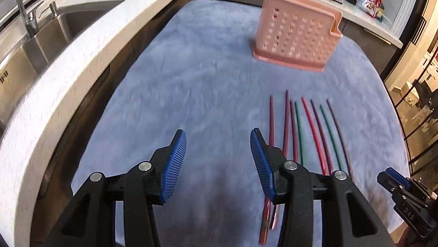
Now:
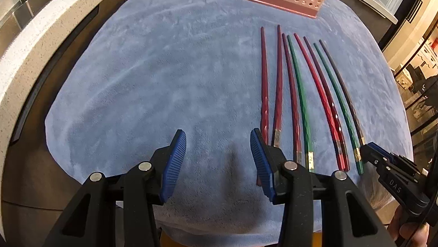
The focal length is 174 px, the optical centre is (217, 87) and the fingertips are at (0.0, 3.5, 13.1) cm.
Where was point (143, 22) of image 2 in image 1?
[156, 93]
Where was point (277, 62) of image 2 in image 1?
[283, 134]
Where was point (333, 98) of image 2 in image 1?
[333, 163]
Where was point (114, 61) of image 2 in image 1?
[132, 138]
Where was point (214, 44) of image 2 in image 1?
[226, 121]
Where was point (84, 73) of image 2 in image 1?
[104, 147]
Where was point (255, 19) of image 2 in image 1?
[264, 86]
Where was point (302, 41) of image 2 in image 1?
[309, 105]
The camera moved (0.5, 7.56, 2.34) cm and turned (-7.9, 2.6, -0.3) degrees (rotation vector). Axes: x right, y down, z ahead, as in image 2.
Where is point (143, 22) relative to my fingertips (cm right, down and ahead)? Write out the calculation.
In image 1: (156, 93)
Lens distortion: too large to triangulate
Depth by eye ≈ 25.1 cm
Right of the camera ≈ -12.0 cm
Down from the camera ≈ -10.4 cm
Offset = (right, down, depth) - fingertips = (-12.0, -10.4, 25.1) - (0.0, 3.5, 13.1) = (-12.0, -13.9, 12.0) cm
Between the fingers? no
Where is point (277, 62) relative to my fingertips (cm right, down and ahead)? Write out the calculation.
In image 1: (283, 134)
Lens distortion: too large to triangulate
Depth by eye ≈ 23.8 cm
Right of the camera ≈ 8.6 cm
Down from the camera ≈ -3.5 cm
Offset = (right, down, depth) - fingertips = (8.6, -3.5, 23.8) - (0.0, 3.5, 13.1) = (8.6, -7.0, 10.7) cm
Between the fingers? no
